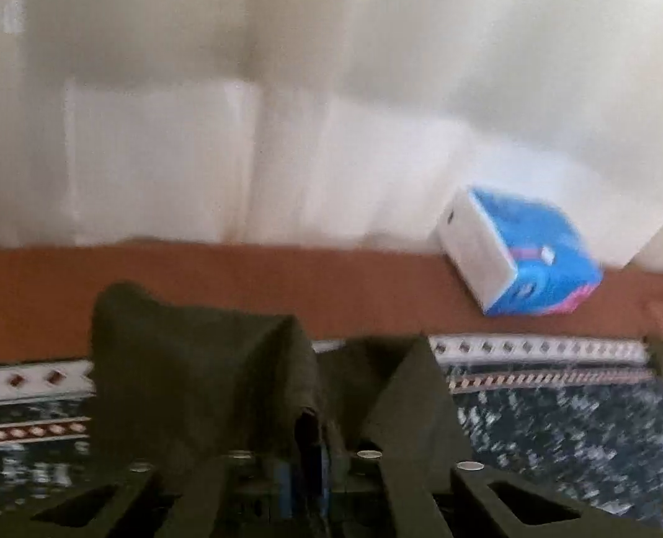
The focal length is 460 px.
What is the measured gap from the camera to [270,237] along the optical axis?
1.109ft

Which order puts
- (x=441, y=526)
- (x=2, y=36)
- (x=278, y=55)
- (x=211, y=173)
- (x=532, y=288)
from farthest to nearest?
(x=532, y=288) → (x=211, y=173) → (x=278, y=55) → (x=2, y=36) → (x=441, y=526)

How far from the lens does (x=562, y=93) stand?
297 millimetres

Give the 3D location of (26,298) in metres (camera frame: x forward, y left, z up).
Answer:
(0.229, 0.179, -0.013)

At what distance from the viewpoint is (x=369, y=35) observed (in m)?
0.230

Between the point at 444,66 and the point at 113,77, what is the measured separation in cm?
18.9

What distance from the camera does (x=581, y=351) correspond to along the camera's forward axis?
0.365 m

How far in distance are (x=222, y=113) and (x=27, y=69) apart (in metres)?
0.112

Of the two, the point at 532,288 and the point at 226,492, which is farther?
the point at 532,288

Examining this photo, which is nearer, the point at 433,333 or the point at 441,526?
the point at 441,526

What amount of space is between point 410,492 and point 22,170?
263 millimetres

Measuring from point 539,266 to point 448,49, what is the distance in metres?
0.176

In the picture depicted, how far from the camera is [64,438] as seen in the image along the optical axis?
0.183 meters

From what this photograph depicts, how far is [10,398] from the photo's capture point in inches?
7.24

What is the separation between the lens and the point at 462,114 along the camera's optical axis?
29.7 cm

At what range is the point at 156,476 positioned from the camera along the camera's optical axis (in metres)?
0.082

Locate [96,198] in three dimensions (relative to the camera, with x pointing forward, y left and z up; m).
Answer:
(0.260, 0.146, 0.047)

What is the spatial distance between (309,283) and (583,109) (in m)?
0.258

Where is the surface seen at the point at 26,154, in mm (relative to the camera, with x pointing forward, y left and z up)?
(215, 170, 71)

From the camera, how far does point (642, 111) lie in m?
0.325

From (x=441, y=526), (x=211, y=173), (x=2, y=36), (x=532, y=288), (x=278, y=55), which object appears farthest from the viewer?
(x=532, y=288)

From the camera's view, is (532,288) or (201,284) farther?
(532,288)

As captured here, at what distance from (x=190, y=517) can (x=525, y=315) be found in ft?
1.174
